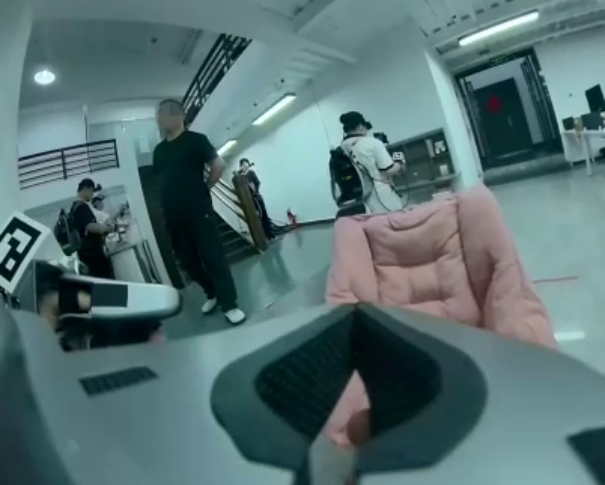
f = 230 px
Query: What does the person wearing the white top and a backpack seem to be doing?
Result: Filming or using a camera
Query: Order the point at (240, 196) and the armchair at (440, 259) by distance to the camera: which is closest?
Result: the armchair at (440, 259)
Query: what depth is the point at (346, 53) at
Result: 7.6 feet
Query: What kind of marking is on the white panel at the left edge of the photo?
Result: A black and white square marker
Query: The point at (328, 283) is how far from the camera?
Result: 2.7 feet
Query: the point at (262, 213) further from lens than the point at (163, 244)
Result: yes
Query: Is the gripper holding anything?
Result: No, the gripper does not appear to be holding anything.
